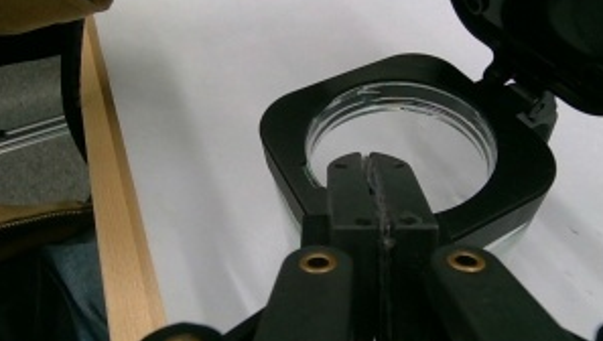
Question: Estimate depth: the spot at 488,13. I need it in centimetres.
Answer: 13.2 cm

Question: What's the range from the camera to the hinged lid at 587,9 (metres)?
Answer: 0.102 m

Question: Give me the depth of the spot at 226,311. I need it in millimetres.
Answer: 190 mm

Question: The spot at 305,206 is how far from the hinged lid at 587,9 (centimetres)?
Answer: 8.3 cm

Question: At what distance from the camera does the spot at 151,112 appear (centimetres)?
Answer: 27.7 cm

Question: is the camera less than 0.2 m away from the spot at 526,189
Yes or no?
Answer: Yes

